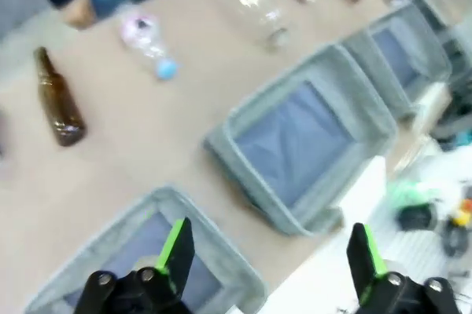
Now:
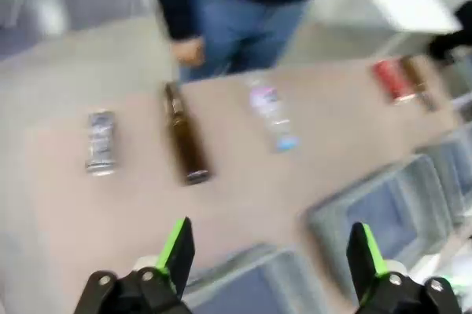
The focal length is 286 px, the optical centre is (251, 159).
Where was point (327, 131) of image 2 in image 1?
[216, 47]
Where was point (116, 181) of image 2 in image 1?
[7, 167]
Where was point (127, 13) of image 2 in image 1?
[33, 13]
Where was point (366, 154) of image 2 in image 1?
[270, 61]
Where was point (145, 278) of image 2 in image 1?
on the gripper
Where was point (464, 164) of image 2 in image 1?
[401, 53]
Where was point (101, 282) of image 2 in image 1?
on the gripper
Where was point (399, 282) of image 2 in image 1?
on the gripper
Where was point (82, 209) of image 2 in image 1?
out of view
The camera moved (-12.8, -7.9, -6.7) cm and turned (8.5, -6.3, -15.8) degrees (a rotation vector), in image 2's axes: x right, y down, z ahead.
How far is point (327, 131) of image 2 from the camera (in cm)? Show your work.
Match in image 1: (216, 47)
Lens distortion: too large to triangulate
Estimated depth ≈ 62.1 cm
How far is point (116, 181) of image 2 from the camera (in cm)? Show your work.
Match in image 1: (7, 167)
Lens distortion: too large to triangulate
Estimated depth ≈ 46.9 cm
